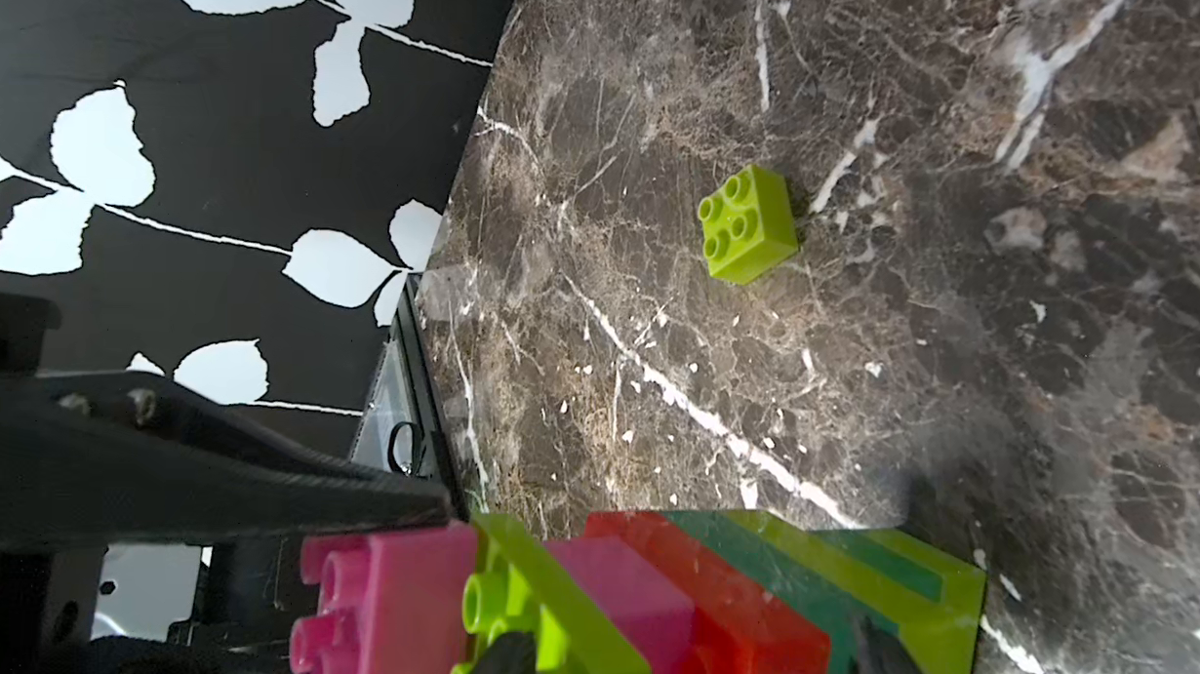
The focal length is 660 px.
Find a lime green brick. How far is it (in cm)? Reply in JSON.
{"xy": [750, 237], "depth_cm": 24.4}
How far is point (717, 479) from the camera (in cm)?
26.5
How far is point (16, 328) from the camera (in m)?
0.137
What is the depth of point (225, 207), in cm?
58.6
